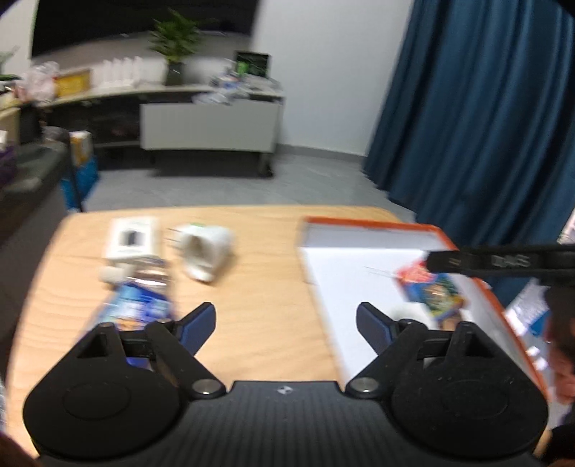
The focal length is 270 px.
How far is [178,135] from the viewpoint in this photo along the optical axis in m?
1.022

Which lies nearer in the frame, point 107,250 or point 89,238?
point 107,250

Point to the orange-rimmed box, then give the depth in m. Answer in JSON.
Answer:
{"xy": [374, 225], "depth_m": 0.356}

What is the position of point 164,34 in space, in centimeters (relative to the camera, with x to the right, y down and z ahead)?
(-57.0, -97.6, 84.9)

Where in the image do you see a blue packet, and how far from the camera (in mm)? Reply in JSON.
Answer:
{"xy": [138, 309], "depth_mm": 193}

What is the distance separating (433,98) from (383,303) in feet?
4.341

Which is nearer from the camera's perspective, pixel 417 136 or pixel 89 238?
pixel 89 238

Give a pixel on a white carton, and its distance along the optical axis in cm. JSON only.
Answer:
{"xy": [131, 239], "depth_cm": 26.4}

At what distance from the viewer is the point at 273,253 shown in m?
0.336

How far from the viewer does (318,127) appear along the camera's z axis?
5.391 ft

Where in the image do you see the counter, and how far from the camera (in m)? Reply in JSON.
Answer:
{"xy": [266, 287], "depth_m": 0.290}

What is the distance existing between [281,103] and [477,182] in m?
0.980

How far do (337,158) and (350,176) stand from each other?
0.809 feet

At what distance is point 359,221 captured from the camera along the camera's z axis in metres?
0.348

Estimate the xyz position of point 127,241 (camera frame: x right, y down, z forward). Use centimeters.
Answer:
(-17.7, -0.5, 26.0)

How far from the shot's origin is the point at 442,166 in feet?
3.706

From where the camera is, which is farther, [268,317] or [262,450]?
[268,317]

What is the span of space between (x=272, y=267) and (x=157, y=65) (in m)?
1.468

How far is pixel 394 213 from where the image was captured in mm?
1388

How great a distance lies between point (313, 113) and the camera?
1571mm

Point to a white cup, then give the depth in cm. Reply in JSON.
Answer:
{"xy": [205, 250], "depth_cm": 25.6}

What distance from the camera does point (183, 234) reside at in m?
0.261
